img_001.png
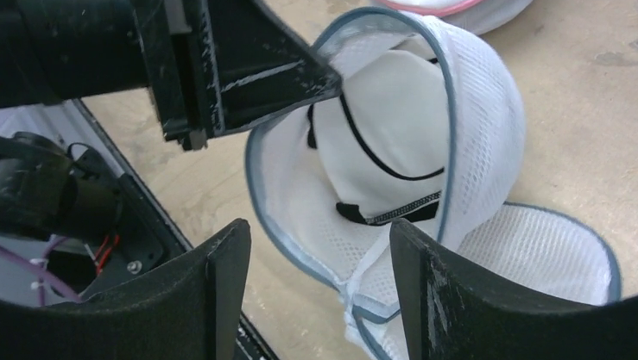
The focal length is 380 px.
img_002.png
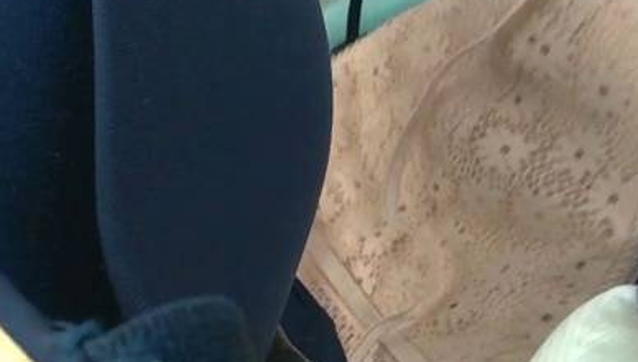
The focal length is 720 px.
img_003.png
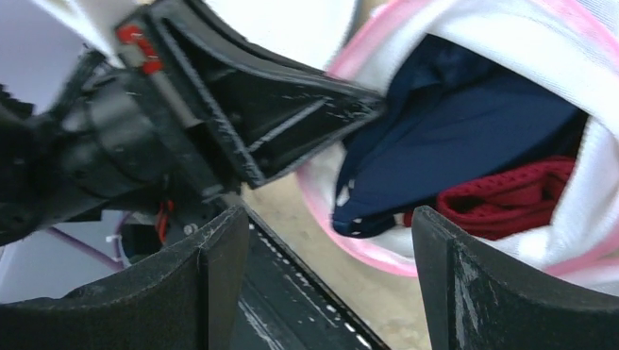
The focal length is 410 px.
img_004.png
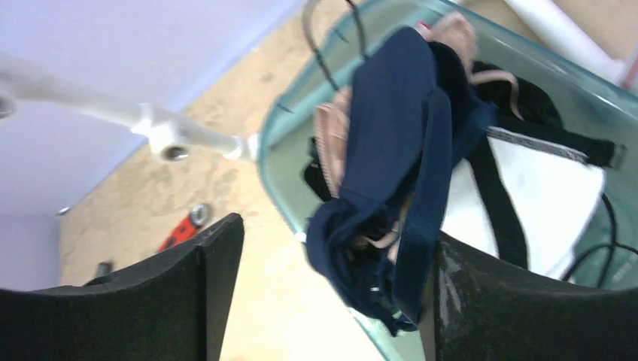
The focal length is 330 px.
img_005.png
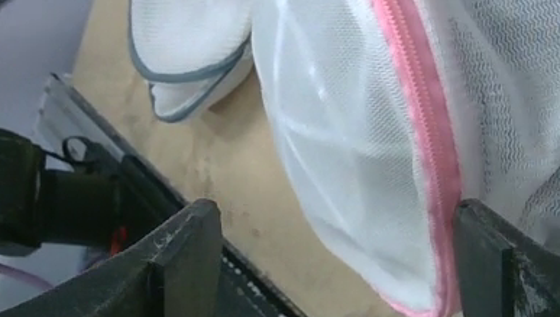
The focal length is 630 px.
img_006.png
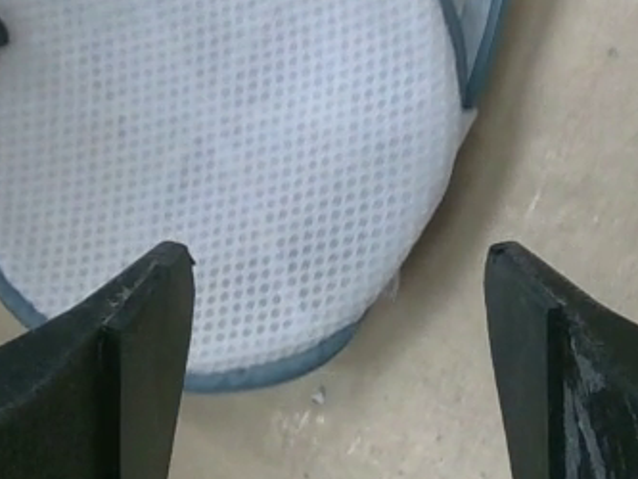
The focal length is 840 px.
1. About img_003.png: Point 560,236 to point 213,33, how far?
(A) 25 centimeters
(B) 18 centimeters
B
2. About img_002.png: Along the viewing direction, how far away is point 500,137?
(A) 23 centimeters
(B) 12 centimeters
A
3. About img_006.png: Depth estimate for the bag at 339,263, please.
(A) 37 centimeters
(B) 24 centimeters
B
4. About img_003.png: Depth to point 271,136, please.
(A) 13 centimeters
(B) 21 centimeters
B
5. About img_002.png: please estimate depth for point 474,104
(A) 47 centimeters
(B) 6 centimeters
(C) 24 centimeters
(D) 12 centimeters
C
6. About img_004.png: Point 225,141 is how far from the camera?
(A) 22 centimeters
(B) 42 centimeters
B
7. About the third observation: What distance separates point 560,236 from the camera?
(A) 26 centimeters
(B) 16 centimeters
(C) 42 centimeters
B
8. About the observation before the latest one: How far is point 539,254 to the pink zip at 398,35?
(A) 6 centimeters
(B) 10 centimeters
A
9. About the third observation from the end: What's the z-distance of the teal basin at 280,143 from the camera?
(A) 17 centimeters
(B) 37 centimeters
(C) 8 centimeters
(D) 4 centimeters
B
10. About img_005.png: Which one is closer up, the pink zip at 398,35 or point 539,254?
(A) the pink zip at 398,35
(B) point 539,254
B
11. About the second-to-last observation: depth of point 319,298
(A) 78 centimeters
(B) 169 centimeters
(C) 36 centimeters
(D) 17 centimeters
C
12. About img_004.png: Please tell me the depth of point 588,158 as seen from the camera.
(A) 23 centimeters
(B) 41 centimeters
A
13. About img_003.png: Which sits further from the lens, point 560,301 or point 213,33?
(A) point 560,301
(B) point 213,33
B
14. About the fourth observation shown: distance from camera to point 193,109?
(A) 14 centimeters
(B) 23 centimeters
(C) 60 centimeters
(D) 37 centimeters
C
